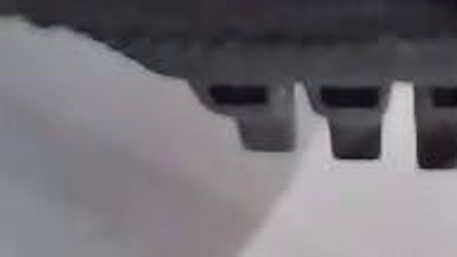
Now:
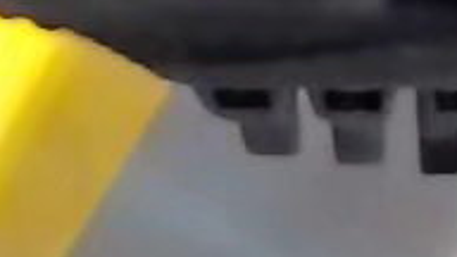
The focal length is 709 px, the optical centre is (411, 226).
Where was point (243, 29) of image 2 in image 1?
on the gripper
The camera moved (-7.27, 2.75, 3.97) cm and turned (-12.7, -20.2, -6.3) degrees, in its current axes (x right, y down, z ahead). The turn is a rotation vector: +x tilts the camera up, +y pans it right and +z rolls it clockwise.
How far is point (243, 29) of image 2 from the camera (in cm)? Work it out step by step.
Match in image 1: it moves with the camera, so can't triangulate
Depth ≈ 6.2 cm
